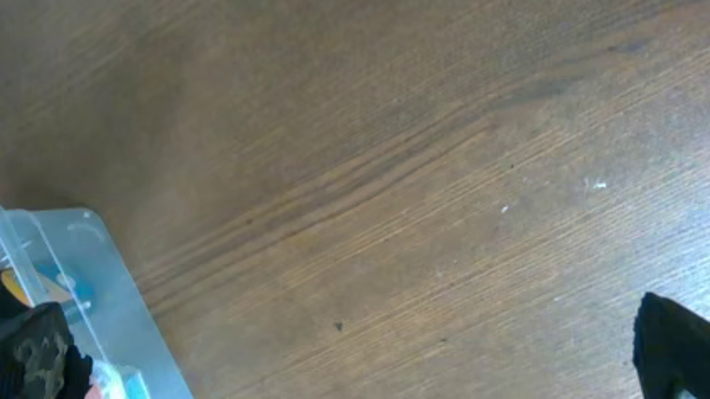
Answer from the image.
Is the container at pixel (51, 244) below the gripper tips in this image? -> no
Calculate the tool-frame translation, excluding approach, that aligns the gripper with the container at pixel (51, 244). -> left: 6.6 in and down: 4.8 in
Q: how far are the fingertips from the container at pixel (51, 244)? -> ~11.2 in
